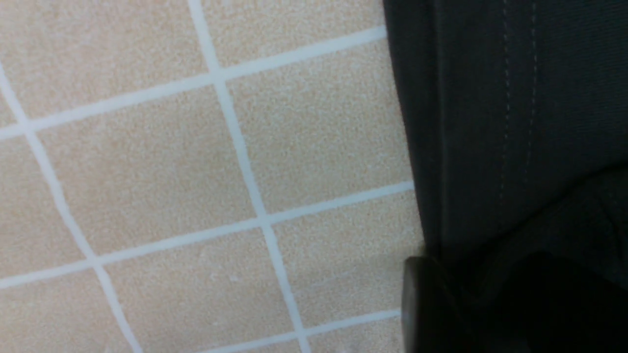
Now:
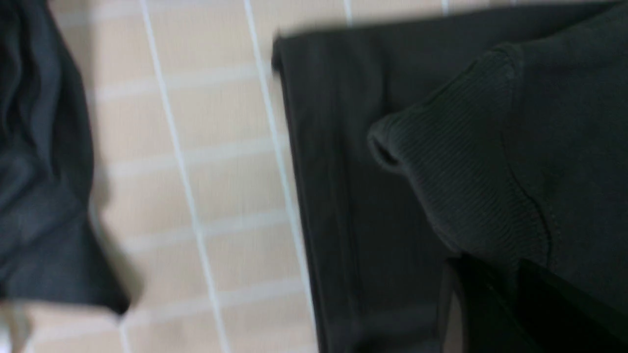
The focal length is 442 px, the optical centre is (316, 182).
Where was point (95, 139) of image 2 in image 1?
out of view
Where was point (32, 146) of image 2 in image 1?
out of view
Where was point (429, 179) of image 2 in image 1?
moved
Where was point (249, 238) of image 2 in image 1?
out of view
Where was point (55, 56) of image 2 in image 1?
out of view
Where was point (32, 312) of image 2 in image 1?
out of view
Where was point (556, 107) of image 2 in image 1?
out of view
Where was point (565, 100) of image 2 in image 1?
out of view
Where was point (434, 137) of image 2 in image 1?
moved
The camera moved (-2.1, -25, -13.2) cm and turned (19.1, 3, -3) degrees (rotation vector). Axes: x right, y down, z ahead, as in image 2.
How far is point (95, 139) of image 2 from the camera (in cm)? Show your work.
Match in image 1: out of view, so can't triangulate
Depth ≈ 20.6 cm
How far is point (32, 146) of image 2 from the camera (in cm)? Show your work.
Match in image 1: out of view, so can't triangulate
Depth ≈ 19.5 cm
